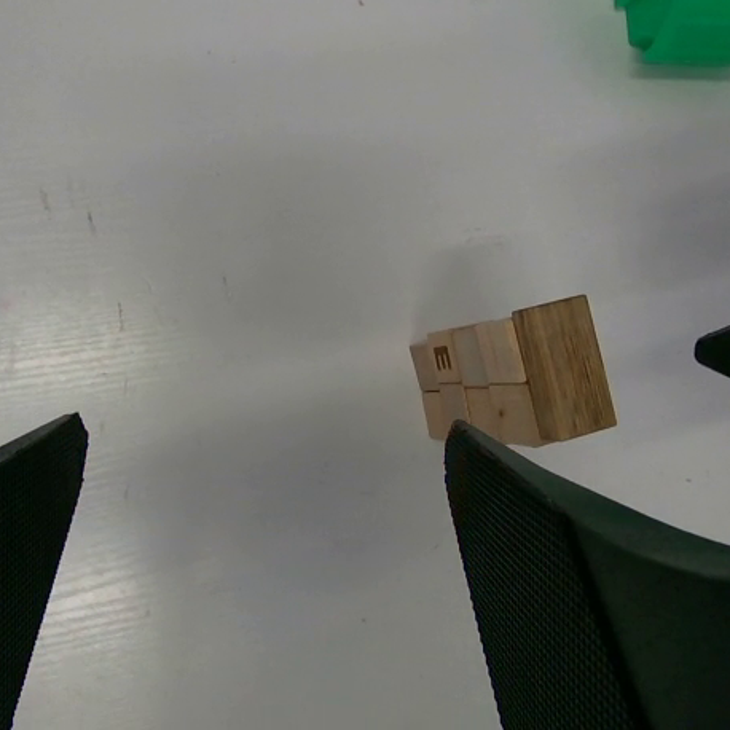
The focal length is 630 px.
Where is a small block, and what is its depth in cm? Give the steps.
Location: (496, 335)
Edges: (492, 322), (508, 383)
Span in the image = sqrt((508 - 492)^2 + (383 - 322)^2) = 63 px
True span: about 3.0 cm
Distance from the camera = focal length * true span / span in the image = 630 * 3.0 / 63 = 30.0 cm
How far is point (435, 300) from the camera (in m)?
0.401
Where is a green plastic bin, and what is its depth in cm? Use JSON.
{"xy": [694, 13], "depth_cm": 39.5}
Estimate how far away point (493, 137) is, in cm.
41.5
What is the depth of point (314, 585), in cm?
37.6
